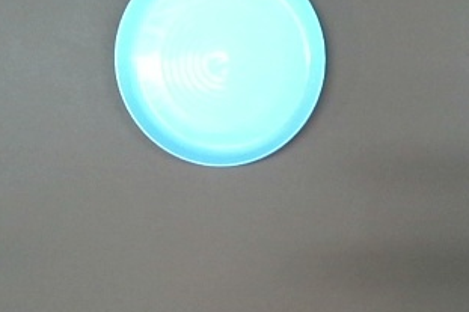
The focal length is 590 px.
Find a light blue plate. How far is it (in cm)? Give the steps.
Location: (222, 56)
Opposite edges: (113, 58), (326, 58)
Size in pixels = 326 - 113 = 213 px
Physical size ≈ 18.6 cm
Depth = focal length · physical size / size in pixels = 590 · 18.6 / 213 = 51.5 cm
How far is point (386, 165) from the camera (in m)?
0.541
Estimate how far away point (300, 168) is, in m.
0.542
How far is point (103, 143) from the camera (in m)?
0.541
